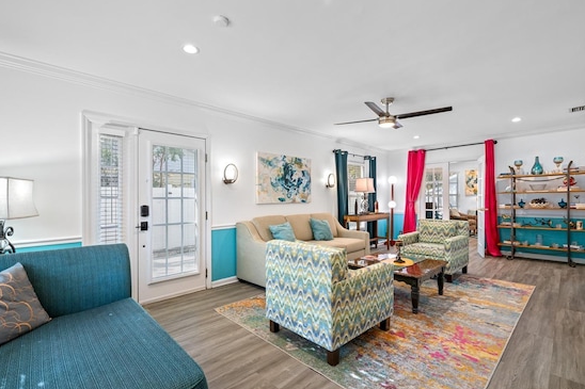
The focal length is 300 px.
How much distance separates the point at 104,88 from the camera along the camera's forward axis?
3.35 metres

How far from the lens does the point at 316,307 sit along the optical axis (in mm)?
2236

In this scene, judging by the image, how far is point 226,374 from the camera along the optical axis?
2.12 meters

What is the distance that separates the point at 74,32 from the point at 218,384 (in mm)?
2816

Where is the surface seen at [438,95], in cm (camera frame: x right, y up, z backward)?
(179, 121, -376)

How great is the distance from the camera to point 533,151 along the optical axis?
5791 mm

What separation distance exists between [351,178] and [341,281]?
4.88 meters

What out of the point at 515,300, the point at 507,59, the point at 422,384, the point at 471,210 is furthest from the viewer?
the point at 471,210

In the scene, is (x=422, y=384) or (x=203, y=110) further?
(x=203, y=110)

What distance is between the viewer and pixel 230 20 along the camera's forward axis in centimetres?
226

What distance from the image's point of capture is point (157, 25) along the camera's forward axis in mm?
2317

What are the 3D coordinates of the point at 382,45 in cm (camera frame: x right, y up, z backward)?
(76, 125, -259)

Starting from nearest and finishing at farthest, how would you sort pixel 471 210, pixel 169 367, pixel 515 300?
1. pixel 169 367
2. pixel 515 300
3. pixel 471 210

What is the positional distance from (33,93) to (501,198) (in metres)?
7.51

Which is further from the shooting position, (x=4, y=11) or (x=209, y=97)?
(x=209, y=97)

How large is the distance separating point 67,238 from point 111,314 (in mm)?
1593

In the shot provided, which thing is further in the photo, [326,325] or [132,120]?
[132,120]

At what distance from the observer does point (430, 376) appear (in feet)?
6.71

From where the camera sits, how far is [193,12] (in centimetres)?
217

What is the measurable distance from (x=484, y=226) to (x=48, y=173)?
22.6ft

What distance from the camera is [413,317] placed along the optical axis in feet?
9.86

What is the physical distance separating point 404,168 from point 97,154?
6.60 meters

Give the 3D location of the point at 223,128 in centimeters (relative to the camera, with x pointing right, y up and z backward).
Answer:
(-97, 93, -437)
